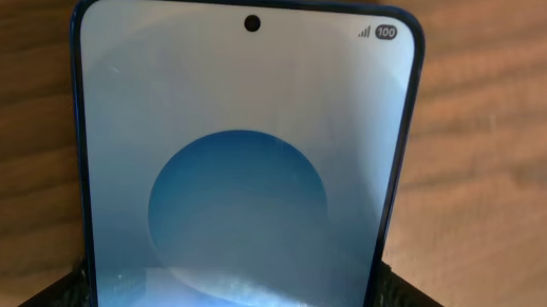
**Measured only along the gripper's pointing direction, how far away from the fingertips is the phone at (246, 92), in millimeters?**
8 millimeters

